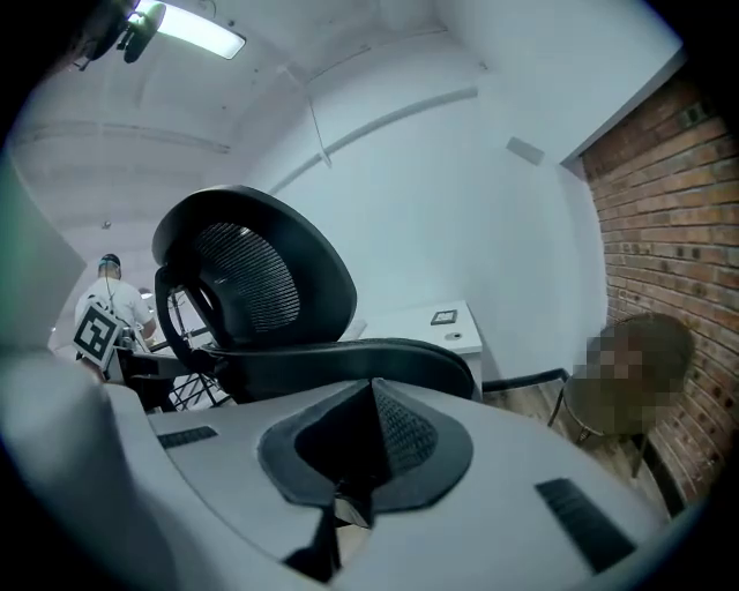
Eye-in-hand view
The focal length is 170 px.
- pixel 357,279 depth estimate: 1.344 m
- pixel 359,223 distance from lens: 1.231 m
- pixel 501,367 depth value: 1.063 m
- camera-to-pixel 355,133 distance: 1.045 m
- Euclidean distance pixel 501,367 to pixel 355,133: 2.079 m
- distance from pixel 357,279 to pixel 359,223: 0.428 m
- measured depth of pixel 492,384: 1.099 m
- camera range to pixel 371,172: 1.106 m
